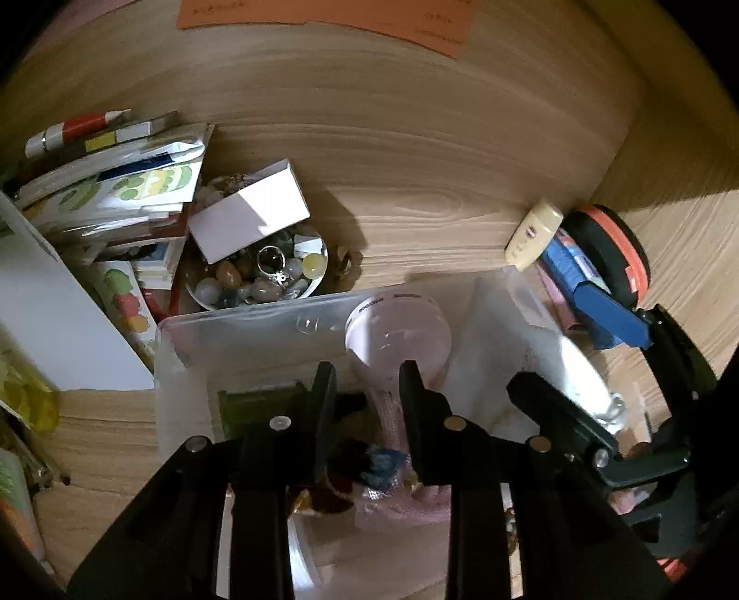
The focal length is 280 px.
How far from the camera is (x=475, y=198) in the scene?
0.29 meters

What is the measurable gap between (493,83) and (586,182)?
0.25 metres

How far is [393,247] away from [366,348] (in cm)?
18.3

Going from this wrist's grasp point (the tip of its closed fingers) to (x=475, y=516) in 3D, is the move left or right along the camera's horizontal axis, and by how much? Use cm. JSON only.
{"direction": "right", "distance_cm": 2.3}

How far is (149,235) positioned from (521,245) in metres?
0.37

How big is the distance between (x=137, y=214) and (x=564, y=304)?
0.41m

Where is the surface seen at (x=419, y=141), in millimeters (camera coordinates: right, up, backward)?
(43, 136, -217)

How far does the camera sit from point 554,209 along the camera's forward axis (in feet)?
0.90

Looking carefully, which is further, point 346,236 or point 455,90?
point 346,236

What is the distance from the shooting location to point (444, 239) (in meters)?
0.33

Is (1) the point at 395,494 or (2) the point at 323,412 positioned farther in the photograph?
(1) the point at 395,494

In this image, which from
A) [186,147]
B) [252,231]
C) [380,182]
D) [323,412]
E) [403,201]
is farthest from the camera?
[403,201]

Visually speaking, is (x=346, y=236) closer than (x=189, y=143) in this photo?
No

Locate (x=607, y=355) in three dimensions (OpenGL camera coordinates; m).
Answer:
(0.337, -0.081, -0.291)

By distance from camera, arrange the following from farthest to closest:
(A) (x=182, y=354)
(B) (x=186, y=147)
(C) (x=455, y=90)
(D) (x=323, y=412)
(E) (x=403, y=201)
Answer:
(E) (x=403, y=201)
(C) (x=455, y=90)
(A) (x=182, y=354)
(B) (x=186, y=147)
(D) (x=323, y=412)

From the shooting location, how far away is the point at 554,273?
1.009ft

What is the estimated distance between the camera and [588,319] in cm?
25.8

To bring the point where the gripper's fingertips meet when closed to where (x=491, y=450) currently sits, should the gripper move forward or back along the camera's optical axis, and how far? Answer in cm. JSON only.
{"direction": "back", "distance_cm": 6.7}

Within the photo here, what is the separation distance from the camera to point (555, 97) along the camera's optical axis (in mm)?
192

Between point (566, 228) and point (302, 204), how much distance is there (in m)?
0.37

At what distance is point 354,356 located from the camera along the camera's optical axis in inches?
5.92

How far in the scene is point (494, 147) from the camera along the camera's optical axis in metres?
0.24

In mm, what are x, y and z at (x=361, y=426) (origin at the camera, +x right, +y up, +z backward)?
(-5, -78, -161)

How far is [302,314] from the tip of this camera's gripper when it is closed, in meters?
0.05

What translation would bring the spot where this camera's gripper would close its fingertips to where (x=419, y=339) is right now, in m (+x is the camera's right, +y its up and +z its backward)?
(0.027, 0.012, -0.022)

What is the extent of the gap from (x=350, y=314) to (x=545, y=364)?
0.11m

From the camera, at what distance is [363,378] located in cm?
15.4
